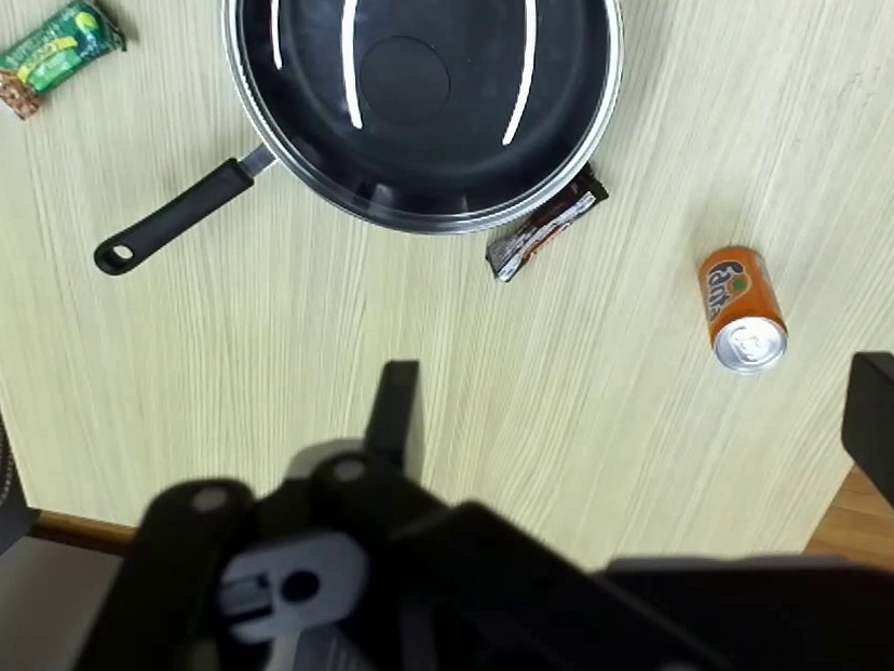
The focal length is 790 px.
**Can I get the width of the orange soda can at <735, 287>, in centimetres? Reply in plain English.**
The estimated width of the orange soda can at <735, 287> is 5.4 centimetres.

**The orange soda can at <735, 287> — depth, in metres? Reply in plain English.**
The orange soda can at <735, 287> sits 0.619 metres from the camera.

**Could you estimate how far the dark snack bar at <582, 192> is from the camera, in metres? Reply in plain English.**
The z-distance from the camera to the dark snack bar at <582, 192> is 0.631 metres.

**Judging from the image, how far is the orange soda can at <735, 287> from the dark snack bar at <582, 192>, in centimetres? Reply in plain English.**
Between the orange soda can at <735, 287> and the dark snack bar at <582, 192>, the distance is 14.2 centimetres.

